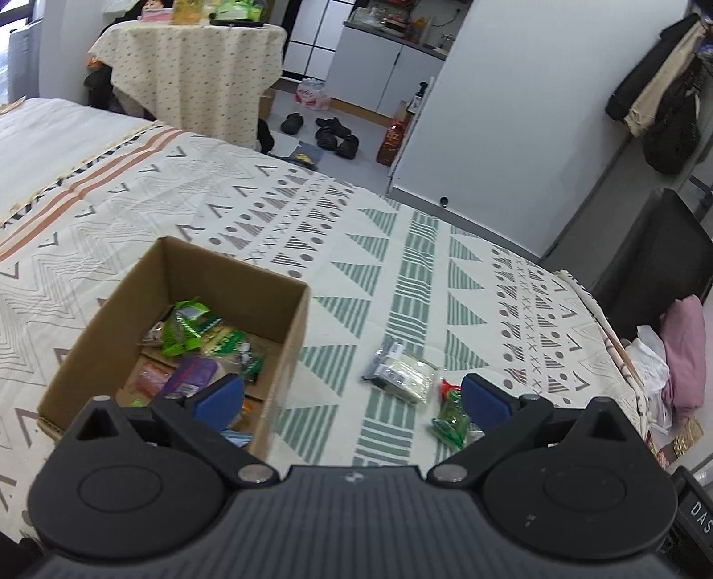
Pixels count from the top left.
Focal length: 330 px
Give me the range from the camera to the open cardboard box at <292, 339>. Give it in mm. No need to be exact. 234
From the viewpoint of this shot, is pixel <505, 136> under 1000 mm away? No.
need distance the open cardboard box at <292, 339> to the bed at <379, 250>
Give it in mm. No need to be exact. 310
